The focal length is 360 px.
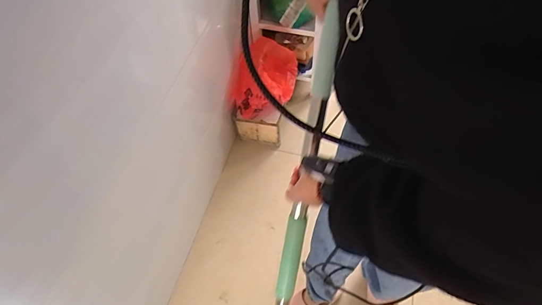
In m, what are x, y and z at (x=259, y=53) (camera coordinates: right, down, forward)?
(-0.043, -0.368, 1.328)

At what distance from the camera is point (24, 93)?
53.1cm

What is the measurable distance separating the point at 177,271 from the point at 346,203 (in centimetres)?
99.0

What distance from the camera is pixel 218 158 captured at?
4.740 feet

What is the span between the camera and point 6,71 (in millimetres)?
501

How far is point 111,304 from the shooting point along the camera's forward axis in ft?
2.87

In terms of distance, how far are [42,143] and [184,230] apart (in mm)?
712

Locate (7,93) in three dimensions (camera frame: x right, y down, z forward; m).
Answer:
(-0.376, -0.084, 0.507)

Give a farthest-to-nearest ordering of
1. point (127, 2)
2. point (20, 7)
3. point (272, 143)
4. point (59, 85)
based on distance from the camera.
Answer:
point (272, 143) > point (127, 2) > point (59, 85) > point (20, 7)

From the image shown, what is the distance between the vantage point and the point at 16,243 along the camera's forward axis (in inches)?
22.23

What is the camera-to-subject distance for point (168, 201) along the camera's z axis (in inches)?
42.89

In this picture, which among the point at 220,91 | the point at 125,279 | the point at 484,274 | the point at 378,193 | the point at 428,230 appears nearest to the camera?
the point at 484,274

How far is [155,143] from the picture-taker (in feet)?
3.08

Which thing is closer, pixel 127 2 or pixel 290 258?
pixel 290 258

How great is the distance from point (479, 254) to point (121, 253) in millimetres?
831

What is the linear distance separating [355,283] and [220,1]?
3.370 ft

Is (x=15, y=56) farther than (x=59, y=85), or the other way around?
(x=59, y=85)

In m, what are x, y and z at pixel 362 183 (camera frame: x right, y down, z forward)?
(0.104, 0.035, 0.405)

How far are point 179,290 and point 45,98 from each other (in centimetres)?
86.3

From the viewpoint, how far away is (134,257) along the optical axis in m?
0.95

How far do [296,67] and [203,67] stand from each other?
46.7 centimetres

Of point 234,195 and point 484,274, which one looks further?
point 234,195

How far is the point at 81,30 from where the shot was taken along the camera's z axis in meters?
0.61
